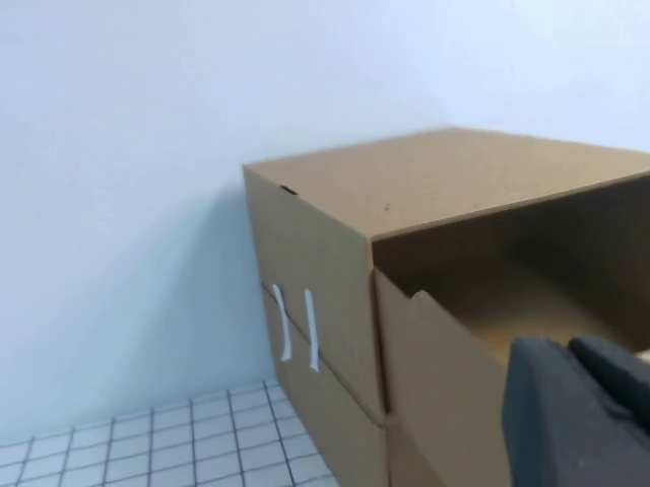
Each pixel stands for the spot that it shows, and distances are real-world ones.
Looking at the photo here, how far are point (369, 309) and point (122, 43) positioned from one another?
1.269 ft

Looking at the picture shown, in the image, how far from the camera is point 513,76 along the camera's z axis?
715mm

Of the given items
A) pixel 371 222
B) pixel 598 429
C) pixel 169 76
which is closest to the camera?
pixel 598 429

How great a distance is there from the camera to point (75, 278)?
2.213 ft

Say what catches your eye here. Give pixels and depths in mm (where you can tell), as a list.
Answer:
- drawer (447,375)
- pale wall (122,152): 637 mm

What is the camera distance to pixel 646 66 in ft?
2.475

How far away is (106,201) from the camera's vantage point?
652 millimetres

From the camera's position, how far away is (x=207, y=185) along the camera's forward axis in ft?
2.206

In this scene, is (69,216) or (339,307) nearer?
(339,307)

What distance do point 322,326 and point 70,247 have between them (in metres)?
0.320

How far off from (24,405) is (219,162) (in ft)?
1.186

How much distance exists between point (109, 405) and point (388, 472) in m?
0.422

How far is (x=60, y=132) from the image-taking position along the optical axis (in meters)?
0.616

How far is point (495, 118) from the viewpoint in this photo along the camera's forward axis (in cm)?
72.8

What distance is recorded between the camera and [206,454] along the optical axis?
0.666 meters

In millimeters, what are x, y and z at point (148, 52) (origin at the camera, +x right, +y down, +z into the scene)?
(-167, -196, 609)

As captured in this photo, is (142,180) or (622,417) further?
(142,180)

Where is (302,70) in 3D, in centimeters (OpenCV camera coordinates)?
(-1.7, -19.2, 65.2)
